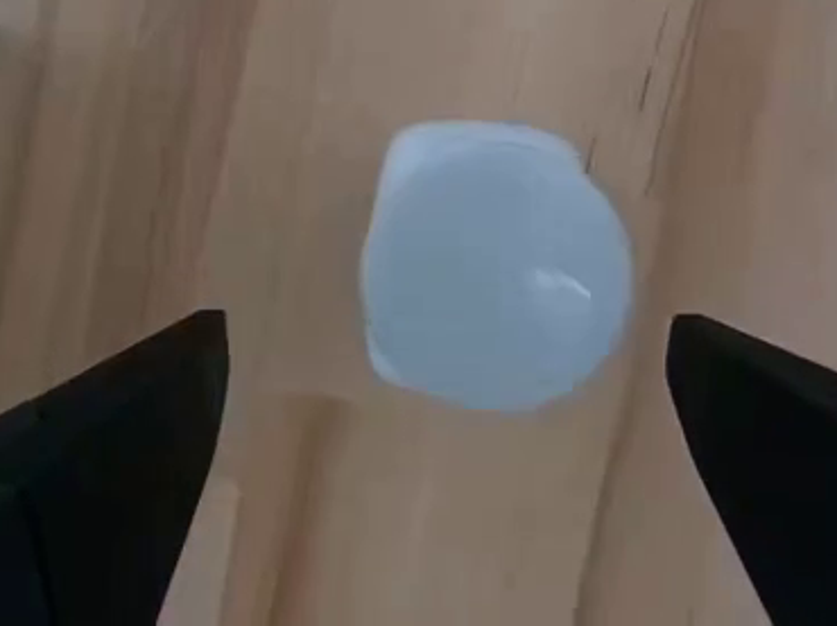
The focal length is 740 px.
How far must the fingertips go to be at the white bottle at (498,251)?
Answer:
Roughly 16 mm.
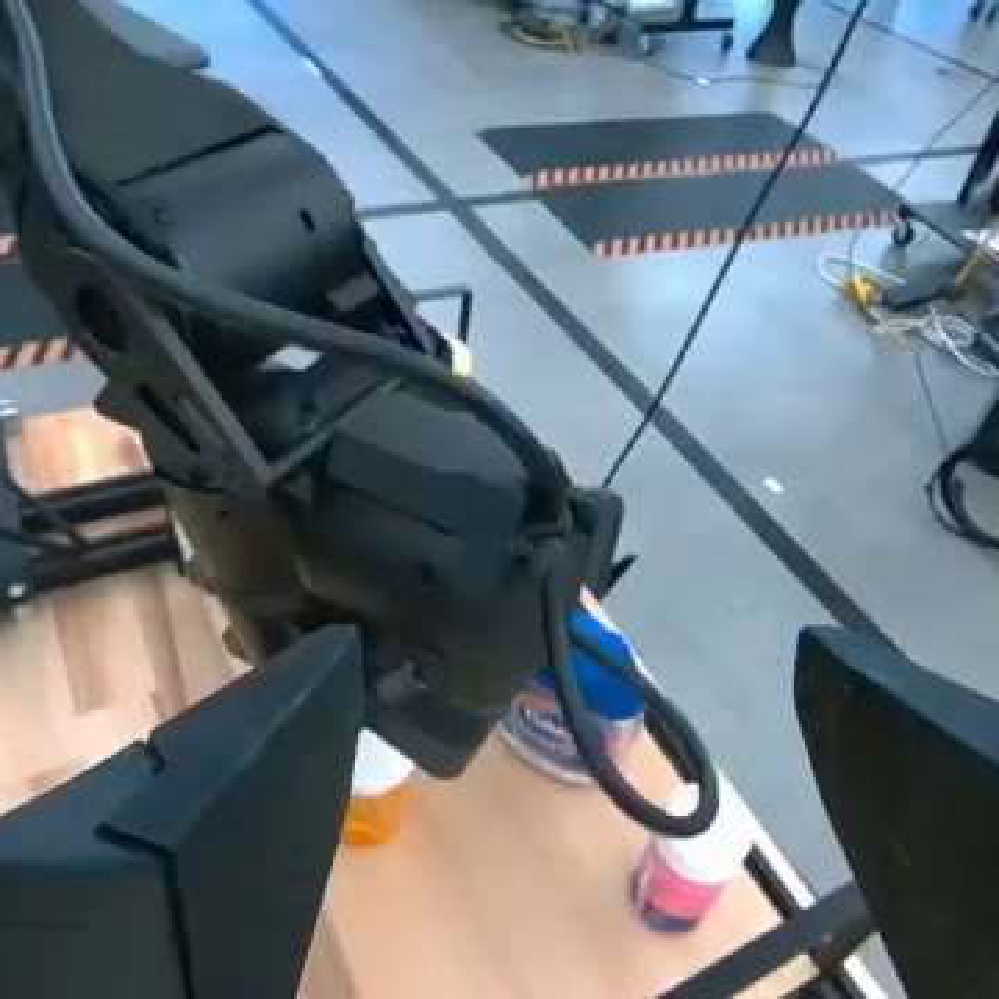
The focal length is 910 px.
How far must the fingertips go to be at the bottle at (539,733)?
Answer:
Roughly 367 mm.
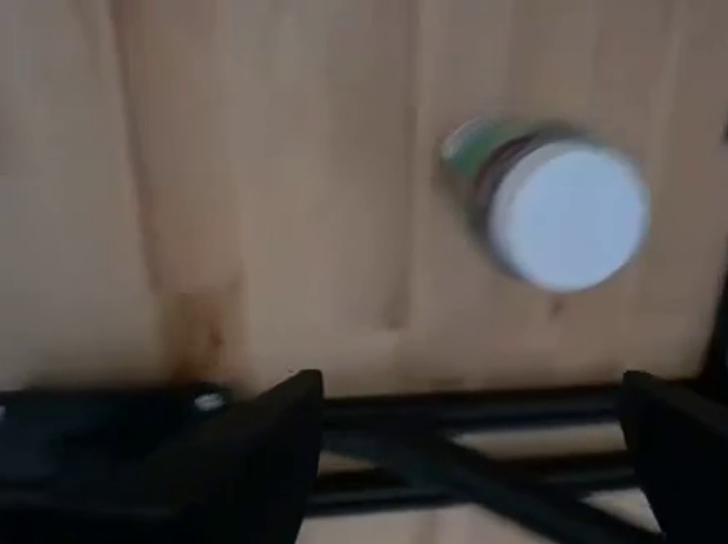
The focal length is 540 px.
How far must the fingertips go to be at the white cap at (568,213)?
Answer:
Roughly 101 mm.
